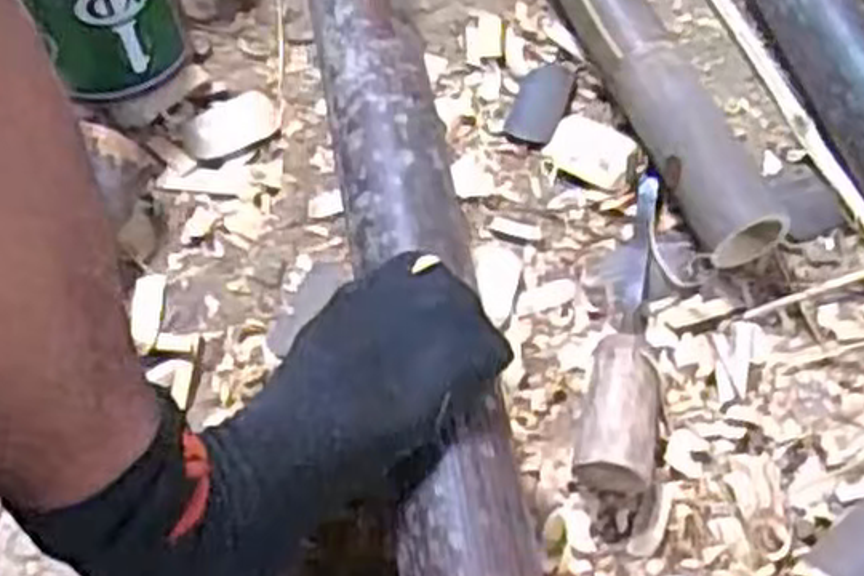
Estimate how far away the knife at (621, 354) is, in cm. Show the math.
Edge pixels: (647, 170), (619, 497)
Actual size across the view ≈ 19.1 cm
Apparent size = √((647 − 619)² + (497 − 170)²) = 328 px
Focal length ≈ 1130 px
Distance from the camera = focal length × actual size / apparent size = 1130 × 19.1 / 328 = 65.8 cm
